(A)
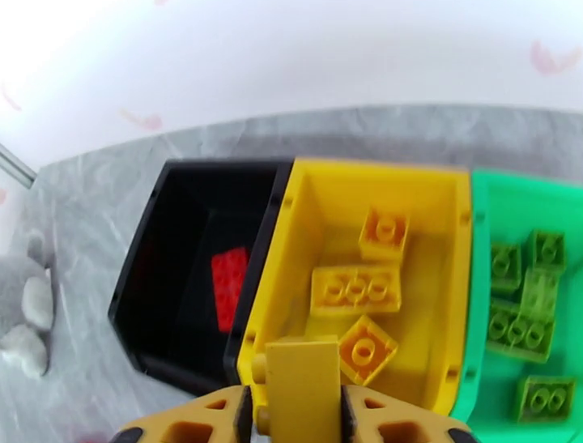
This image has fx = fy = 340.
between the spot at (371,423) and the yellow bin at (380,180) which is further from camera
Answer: Probably the yellow bin at (380,180).
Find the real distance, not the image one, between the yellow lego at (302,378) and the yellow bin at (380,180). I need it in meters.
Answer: Looks like 0.161 m.
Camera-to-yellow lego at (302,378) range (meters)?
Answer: I'd say 0.081 m.
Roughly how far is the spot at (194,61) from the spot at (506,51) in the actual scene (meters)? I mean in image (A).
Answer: Close to 0.313 m.
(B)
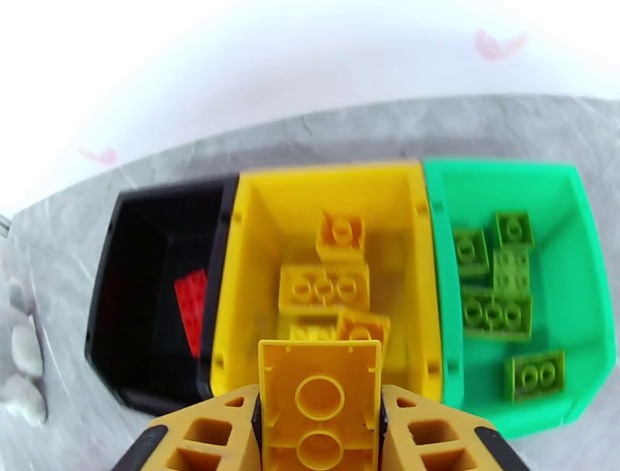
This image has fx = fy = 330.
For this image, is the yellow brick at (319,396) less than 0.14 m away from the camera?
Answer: Yes
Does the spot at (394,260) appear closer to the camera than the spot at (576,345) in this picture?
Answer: No
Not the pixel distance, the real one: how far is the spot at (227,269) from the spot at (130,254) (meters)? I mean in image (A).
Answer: 0.081 m or so.
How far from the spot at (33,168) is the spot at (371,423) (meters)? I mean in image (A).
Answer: It comes to 0.764 m.
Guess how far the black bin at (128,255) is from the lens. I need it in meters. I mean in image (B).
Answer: Close to 0.240 m.
